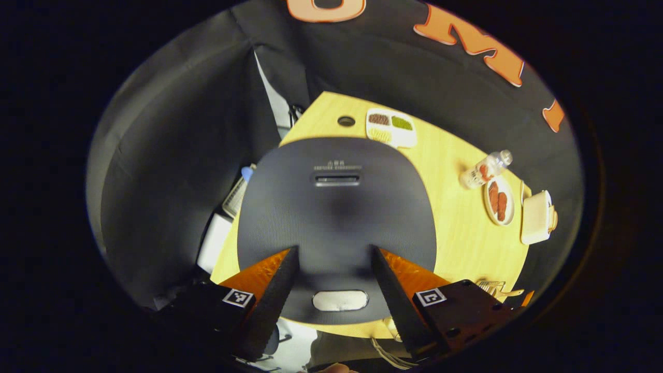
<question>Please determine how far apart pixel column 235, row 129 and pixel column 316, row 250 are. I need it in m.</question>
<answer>Pixel column 235, row 129 and pixel column 316, row 250 sit about 0.834 m from each other.</answer>
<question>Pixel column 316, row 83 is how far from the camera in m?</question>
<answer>From where the picture was taken, pixel column 316, row 83 is about 0.659 m away.</answer>
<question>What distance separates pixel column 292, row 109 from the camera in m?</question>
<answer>Measured from the camera, pixel column 292, row 109 is 0.946 m away.</answer>
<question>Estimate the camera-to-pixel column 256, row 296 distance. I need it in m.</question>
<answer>The camera is separated from pixel column 256, row 296 by 0.069 m.</answer>
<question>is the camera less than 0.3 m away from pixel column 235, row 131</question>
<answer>no</answer>
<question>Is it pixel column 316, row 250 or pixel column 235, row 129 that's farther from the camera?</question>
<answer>Between pixel column 235, row 129 and pixel column 316, row 250, the one that lies farther from the camera is pixel column 235, row 129.</answer>
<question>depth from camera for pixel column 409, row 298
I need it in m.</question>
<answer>The camera is separated from pixel column 409, row 298 by 0.067 m.</answer>
